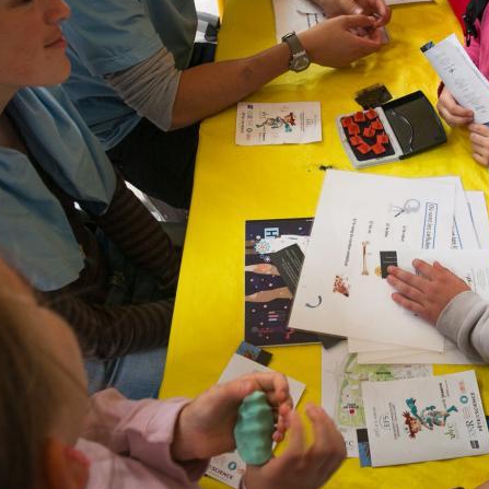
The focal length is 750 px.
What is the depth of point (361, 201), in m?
1.185
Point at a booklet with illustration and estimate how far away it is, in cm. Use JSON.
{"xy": [272, 279], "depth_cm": 108.6}
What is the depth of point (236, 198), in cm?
119.0
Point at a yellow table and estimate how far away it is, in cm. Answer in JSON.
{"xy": [297, 195], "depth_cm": 119.4}
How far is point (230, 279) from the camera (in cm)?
108.8
